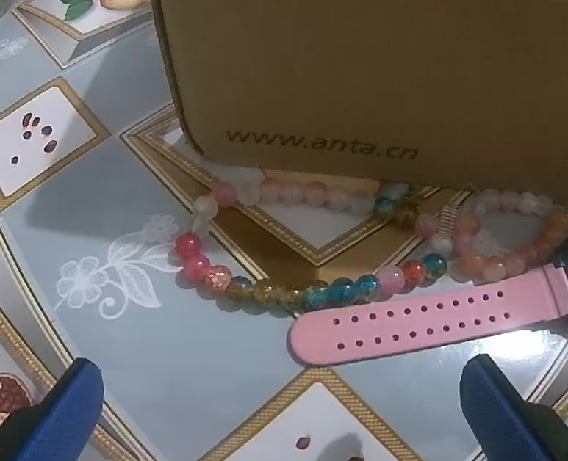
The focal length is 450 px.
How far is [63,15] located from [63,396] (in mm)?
276

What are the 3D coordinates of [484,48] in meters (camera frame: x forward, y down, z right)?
(0.123, -0.058, 0.063)

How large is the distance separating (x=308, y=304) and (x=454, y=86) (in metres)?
0.092

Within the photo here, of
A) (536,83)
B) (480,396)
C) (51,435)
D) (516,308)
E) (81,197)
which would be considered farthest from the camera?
(81,197)

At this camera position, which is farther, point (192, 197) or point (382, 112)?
point (192, 197)

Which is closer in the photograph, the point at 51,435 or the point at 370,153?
the point at 51,435

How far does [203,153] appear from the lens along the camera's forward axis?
0.616 ft

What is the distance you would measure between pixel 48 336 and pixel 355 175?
142 mm

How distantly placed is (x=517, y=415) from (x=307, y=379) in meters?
0.081

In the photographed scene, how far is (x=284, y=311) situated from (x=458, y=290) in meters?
0.067

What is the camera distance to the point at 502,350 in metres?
0.152

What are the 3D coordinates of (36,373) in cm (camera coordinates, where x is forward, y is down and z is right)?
(14.9, 5.5, -9.6)

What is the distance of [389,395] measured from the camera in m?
0.146

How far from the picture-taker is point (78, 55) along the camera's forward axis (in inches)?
9.32

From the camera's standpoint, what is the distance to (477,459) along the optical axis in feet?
0.445

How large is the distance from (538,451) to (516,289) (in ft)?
0.332

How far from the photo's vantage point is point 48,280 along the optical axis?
16.6 cm

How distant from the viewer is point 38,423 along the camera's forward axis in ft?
0.252

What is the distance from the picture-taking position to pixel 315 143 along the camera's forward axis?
0.173 metres

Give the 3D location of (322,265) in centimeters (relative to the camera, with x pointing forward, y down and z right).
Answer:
(17.0, 1.3, 1.5)

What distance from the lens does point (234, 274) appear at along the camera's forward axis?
0.168 m

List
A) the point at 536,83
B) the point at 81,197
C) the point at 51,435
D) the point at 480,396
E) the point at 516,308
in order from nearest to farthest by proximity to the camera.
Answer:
the point at 51,435, the point at 480,396, the point at 536,83, the point at 516,308, the point at 81,197

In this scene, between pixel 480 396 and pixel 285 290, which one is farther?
pixel 285 290
